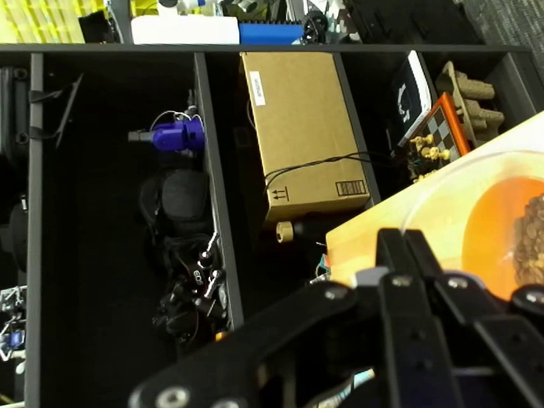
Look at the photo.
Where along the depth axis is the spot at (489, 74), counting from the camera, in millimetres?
Roughly 1626 millimetres from the viewpoint.

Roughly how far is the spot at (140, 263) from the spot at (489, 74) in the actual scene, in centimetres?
They're about 136.1 centimetres apart.

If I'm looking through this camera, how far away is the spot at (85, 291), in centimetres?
Approximately 136.8 centimetres.

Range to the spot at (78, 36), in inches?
It's about 194.3 inches away.

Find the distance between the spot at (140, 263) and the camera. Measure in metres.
Looks like 1.435 metres.

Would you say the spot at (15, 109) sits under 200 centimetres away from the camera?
Yes

